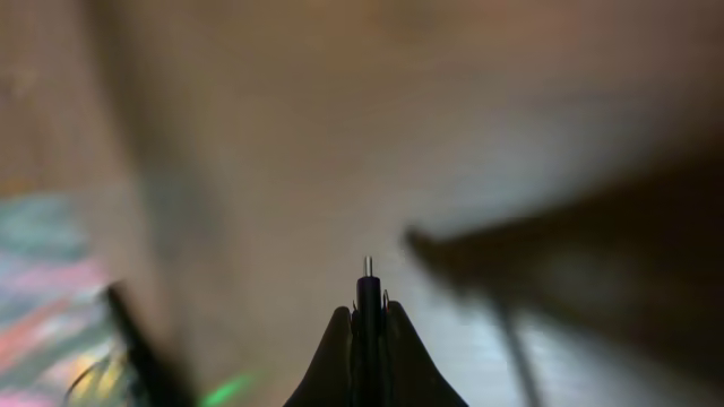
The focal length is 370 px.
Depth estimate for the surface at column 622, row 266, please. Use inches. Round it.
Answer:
3
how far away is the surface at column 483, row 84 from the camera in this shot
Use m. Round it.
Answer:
0.08
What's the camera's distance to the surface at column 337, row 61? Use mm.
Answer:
111
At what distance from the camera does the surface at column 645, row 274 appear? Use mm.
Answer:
70
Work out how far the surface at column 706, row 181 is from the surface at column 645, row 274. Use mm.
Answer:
20
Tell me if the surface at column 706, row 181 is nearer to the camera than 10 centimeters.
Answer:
Yep
